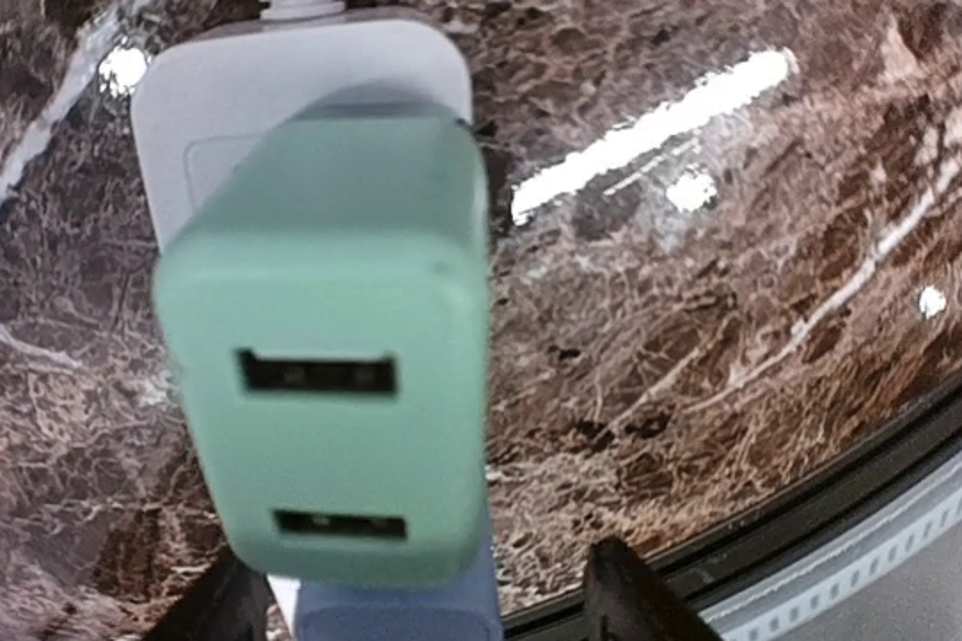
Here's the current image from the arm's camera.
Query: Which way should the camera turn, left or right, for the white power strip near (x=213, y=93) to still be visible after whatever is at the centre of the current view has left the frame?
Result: left
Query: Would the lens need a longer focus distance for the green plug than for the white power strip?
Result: no
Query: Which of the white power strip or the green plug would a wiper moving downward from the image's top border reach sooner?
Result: the white power strip
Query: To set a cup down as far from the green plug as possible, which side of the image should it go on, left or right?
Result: right
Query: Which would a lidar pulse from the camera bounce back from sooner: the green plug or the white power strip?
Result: the green plug
